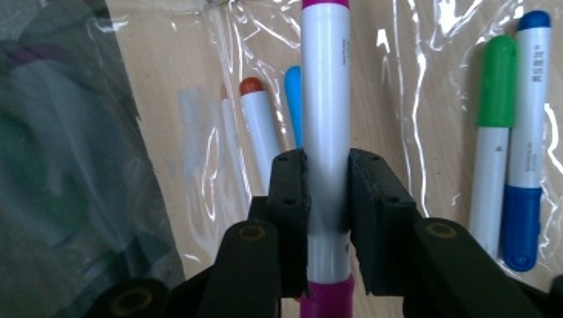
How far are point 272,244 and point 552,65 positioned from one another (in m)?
0.194

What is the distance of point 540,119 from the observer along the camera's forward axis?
16.3cm

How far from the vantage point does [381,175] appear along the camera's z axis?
0.085m

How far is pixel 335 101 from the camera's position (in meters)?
0.097

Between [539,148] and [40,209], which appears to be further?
[40,209]

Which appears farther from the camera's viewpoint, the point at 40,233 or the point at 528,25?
the point at 40,233

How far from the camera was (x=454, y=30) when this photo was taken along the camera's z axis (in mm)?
179

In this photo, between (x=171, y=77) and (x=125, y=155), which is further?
(x=125, y=155)

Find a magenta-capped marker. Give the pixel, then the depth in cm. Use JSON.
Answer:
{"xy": [326, 107], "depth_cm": 9.7}

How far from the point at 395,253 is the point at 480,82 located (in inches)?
5.68

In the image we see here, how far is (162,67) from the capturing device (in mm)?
214

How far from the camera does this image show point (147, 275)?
0.244m

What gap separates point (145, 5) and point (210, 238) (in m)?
0.153

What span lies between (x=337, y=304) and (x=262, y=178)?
0.349 feet

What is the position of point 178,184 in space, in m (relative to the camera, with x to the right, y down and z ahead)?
(-0.067, 0.016, 0.221)

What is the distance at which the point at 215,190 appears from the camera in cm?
21.6

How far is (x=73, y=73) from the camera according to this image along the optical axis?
264mm

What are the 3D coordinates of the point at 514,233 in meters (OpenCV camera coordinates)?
(0.125, 0.040, 0.173)
